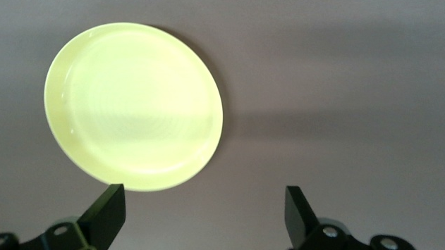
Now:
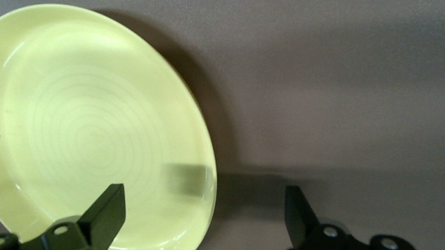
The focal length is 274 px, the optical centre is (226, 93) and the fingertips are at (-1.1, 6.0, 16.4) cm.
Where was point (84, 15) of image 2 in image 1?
[137, 27]
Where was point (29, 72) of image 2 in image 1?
[93, 63]
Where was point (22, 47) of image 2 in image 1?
[90, 48]
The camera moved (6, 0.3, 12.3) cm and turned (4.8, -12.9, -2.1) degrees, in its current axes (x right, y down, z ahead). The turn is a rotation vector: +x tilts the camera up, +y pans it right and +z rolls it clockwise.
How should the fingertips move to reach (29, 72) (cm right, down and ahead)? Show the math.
Match in image 1: (93, 63)
Lens distortion: small
With the camera's turn undone = (93, 63) rotated by (-4.8, 12.9, 2.1) degrees = (164, 84)
Parallax in x = 164 - 29 = 135 px
Pixels from centre = 164 - 226 = -62 px
Depth = (focal length * move right - pixels from centre * move ahead) / parallax = (274 * 6 - (-62) * 12.3) / 135 = (1644 - (-762.6)) / 135 = 2406.6 / 135 = 17.8 cm
Right of the camera ~ -13.0 cm
Down from the camera ~ -1.4 cm
Offset = (right, down, depth) - fingertips = (-13.0, -1.4, 17.8) - (-1.1, 6.0, 16.4) = (-11.9, -7.4, 1.4) cm
Would closing now pinch that exact spot? no
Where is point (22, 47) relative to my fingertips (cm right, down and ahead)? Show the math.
Match in image 1: (90, 48)
Lens distortion: small
With the camera's turn undone = (90, 48) rotated by (-4.8, 12.9, 2.1) degrees = (162, 71)
Parallax in x = 162 - 22 = 140 px
Pixels from centre = 162 - 226 = -64 px
Depth = (focal length * move right - pixels from centre * move ahead) / parallax = (274 * 6 - (-64) * 12.3) / 140 = (1644 - (-787.2)) / 140 = 2431.2 / 140 = 17.4 cm
Right of the camera ~ -13.1 cm
Down from the camera ~ -3.0 cm
Offset = (right, down, depth) - fingertips = (-13.1, -3.0, 17.4) - (-1.1, 6.0, 16.4) = (-12.0, -9.0, 1.0) cm
Would closing now pinch that exact spot? no
